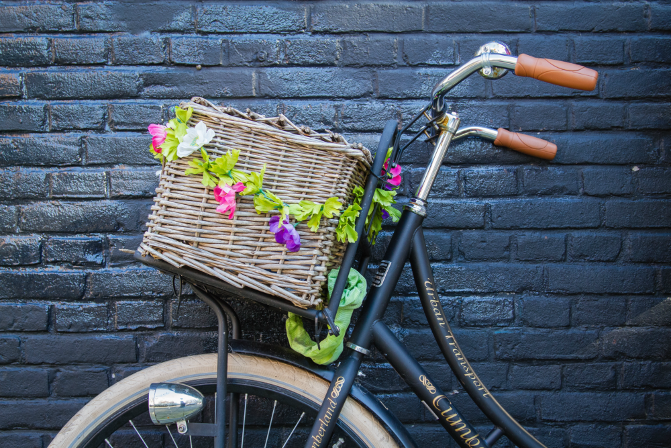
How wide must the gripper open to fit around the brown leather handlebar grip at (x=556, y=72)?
3.0 centimeters
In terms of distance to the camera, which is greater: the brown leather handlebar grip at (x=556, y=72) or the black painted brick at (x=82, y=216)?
the black painted brick
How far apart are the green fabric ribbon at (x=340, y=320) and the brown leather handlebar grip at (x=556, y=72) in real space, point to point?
43.6 centimeters
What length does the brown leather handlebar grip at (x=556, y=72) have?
10.6 centimeters
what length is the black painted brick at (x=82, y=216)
24.7 centimeters
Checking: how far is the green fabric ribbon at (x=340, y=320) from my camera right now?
70.5 centimeters
